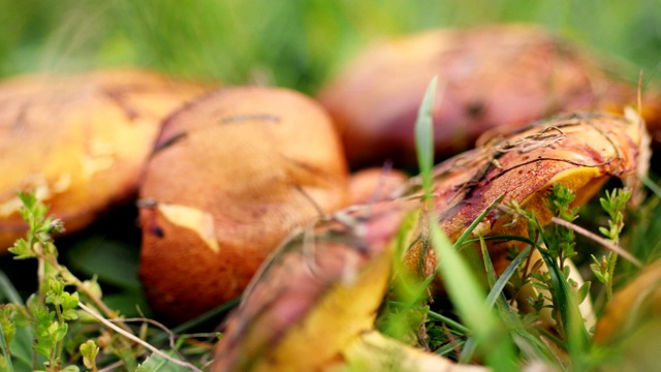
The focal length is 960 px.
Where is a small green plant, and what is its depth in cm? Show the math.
Pixel: (612, 236)
Endpoints: (606, 299), (618, 189)
Apparent size = sqrt((618 - 606)**2 + (299 - 189)**2) = 111 px
Real size ~ 2.4 cm
Distance = focal length * real size / apparent size = 960 * 2.4 / 111 = 20.8 cm
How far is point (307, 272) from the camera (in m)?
0.17
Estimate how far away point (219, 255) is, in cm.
25.8
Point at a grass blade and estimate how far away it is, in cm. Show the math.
Pixel: (472, 304)
Endpoints: (431, 219), (507, 369)
Apparent size = sqrt((507 - 431)**2 + (369 - 219)**2) = 168 px
Real size ~ 3.0 cm
Distance = focal length * real size / apparent size = 960 * 3.0 / 168 = 17.1 cm
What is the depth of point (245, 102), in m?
0.29
